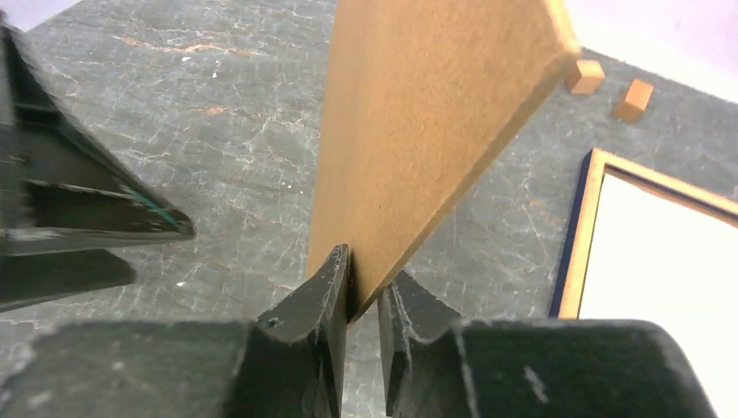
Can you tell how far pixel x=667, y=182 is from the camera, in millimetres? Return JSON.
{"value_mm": 397}

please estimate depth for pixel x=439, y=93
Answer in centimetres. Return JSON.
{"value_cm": 7.5}

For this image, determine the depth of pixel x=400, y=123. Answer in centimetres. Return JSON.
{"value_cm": 9.8}

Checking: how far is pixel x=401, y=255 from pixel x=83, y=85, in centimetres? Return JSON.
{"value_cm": 49.1}

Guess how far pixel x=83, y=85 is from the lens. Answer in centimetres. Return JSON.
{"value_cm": 42.1}

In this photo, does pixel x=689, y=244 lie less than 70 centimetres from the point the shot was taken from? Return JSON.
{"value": true}

